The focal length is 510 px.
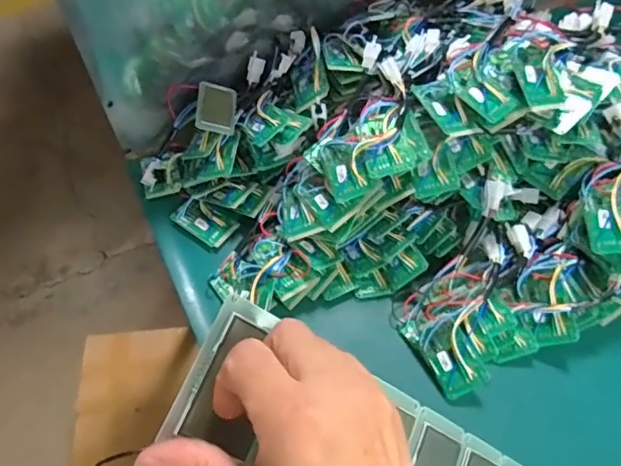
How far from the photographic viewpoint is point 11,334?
1.440 metres

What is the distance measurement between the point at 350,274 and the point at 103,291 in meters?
1.160

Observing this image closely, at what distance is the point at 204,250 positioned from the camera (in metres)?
0.642

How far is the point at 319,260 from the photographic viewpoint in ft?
1.955

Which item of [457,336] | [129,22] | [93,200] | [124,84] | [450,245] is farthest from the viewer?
[93,200]

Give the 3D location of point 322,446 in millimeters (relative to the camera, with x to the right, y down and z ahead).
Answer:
(4, 73, 174)

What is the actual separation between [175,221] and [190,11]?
30.7 centimetres

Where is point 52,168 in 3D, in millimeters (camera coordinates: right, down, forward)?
(-844, -212, 1606)

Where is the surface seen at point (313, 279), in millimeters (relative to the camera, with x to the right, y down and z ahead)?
(3, 54, 589)

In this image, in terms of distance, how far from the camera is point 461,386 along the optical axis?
1.798 ft

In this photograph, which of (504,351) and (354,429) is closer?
(354,429)

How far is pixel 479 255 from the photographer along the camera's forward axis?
0.601m

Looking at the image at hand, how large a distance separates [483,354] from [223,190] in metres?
0.366

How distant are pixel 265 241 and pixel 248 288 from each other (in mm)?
63

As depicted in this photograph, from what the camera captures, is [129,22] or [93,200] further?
[93,200]

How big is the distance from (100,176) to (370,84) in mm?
1167

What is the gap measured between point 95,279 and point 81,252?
0.304 ft

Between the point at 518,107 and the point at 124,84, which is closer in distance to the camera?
the point at 518,107

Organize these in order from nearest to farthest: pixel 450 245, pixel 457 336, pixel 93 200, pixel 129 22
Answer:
pixel 457 336
pixel 450 245
pixel 129 22
pixel 93 200

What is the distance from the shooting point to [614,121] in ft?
1.978

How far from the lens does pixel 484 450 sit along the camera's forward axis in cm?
35.9

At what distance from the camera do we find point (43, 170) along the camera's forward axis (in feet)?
5.346

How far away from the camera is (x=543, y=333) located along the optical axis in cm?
57.7
